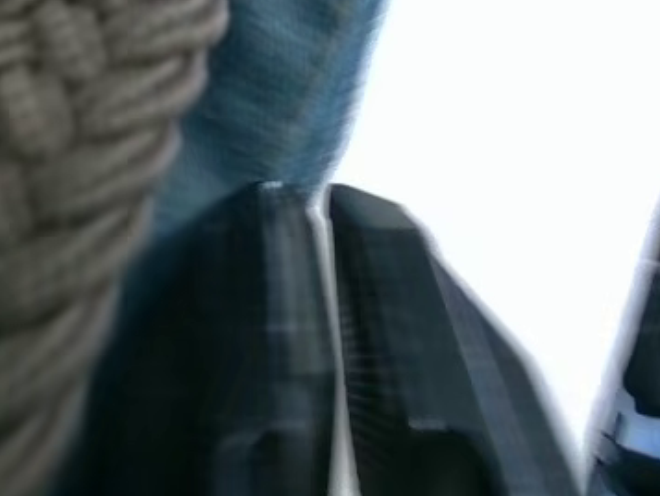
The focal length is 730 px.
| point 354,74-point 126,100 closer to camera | Point 126,100 |
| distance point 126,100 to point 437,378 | 3.7 centimetres |
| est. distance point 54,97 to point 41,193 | 0.9 centimetres |
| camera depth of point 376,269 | 7.3 centimetres |
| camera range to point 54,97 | 6.2 centimetres |
